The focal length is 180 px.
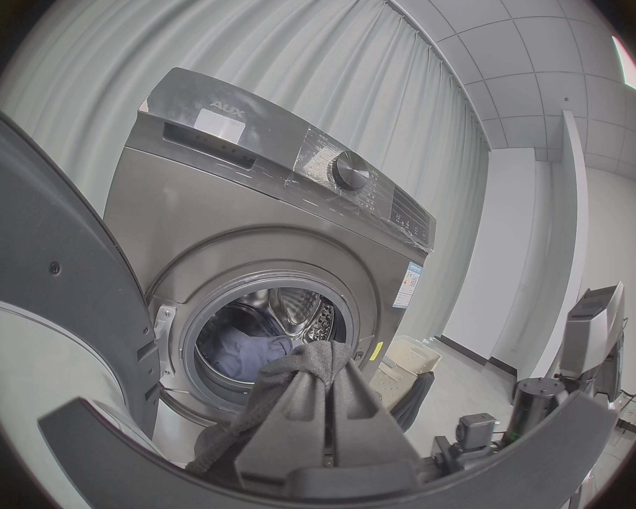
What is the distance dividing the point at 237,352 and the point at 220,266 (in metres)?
0.31

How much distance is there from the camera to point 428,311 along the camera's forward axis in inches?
63.83

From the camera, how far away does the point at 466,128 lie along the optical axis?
1.46 meters

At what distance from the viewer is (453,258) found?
1637mm

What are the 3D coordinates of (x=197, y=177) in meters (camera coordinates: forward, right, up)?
(0.182, -0.142, 0.090)

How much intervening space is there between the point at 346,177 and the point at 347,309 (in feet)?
0.76

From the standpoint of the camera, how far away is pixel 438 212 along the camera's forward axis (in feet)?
4.34

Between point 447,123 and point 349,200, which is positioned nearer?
point 349,200

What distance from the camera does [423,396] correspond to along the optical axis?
55.2 cm

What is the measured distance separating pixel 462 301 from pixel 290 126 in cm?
270.9

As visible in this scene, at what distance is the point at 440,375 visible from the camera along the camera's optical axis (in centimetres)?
116.8

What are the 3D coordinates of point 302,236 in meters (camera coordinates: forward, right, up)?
(0.265, -0.022, 0.026)

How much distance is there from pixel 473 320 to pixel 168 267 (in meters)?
2.79

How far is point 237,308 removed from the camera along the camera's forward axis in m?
0.54

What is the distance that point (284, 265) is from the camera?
26.8cm

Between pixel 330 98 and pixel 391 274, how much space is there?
2.976 feet

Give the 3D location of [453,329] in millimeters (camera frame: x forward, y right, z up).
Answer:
(1924, 1776, -993)

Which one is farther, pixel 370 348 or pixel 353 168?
pixel 370 348

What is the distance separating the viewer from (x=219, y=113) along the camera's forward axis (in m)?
0.17

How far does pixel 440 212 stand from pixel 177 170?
1.69 meters

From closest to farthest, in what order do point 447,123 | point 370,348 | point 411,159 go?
point 370,348, point 411,159, point 447,123

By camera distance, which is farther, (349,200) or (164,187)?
(349,200)

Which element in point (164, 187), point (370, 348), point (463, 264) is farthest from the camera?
point (463, 264)
